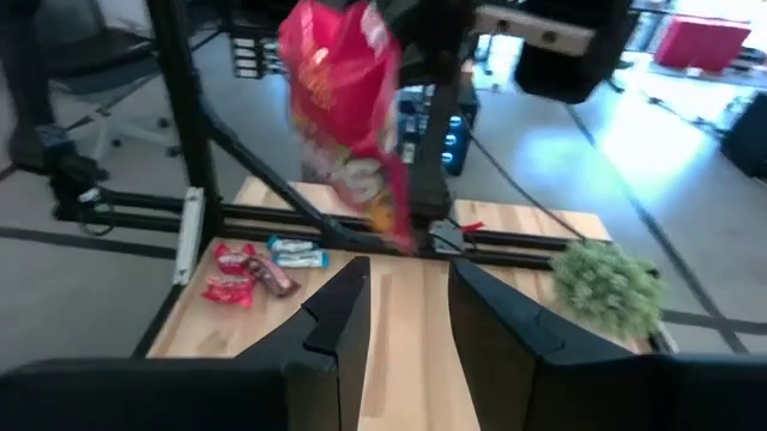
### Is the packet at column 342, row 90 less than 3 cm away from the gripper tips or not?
no

